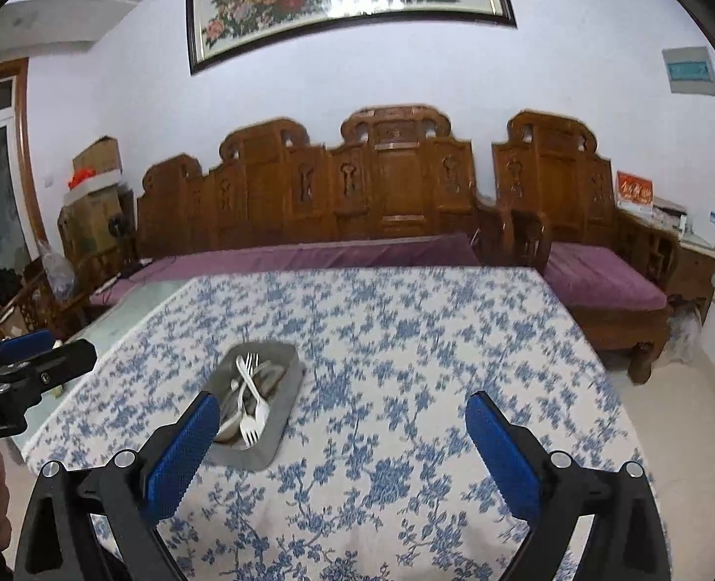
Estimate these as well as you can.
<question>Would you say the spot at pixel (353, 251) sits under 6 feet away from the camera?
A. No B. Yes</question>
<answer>B</answer>
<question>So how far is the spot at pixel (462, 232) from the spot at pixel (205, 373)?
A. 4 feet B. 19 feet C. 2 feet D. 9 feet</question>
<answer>A</answer>
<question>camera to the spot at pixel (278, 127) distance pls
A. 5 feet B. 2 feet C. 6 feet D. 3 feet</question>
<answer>A</answer>
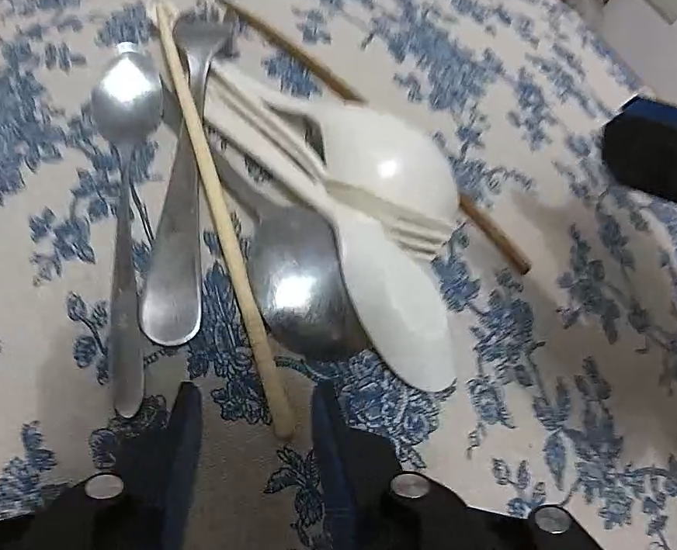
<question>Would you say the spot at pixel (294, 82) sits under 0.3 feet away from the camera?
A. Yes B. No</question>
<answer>B</answer>
